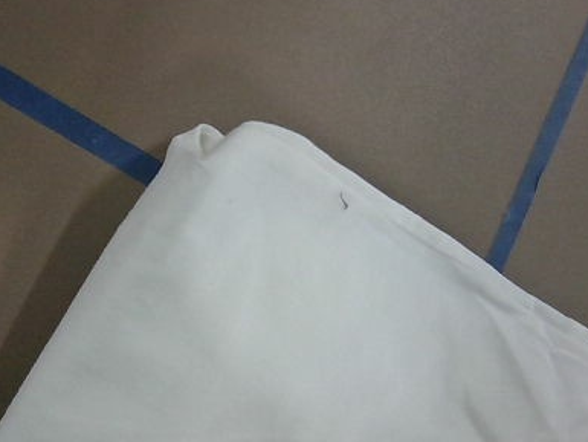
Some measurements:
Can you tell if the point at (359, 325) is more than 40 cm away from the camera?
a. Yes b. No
b
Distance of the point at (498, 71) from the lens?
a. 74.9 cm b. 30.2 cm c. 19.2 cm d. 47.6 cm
b
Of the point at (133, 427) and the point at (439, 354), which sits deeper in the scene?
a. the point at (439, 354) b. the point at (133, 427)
a
